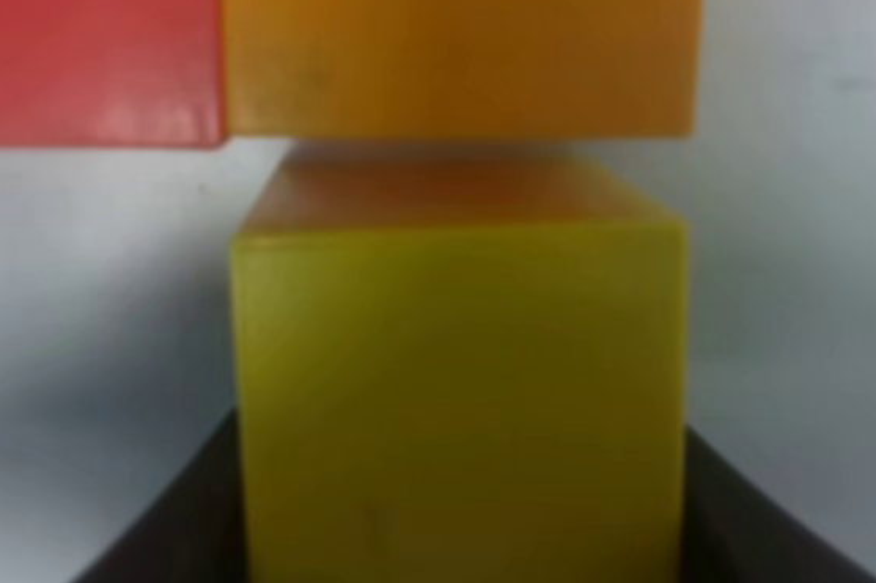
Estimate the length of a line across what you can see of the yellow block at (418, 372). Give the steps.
Actual size ~ 3.9 cm
Opposite edges: (239, 372), (683, 372)
Size in the image = 683 - 239 = 444 px
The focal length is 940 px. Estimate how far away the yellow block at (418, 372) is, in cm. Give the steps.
Distance from the camera = focal length * actual size / size in the image = 940 * 3.9 / 444 = 8.3 cm
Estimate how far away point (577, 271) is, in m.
0.082
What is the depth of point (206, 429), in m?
0.120
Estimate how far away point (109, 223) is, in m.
0.114
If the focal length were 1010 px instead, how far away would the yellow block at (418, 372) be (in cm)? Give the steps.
Distance from the camera = focal length * actual size / size in the image = 1010 * 3.9 / 444 = 8.9 cm
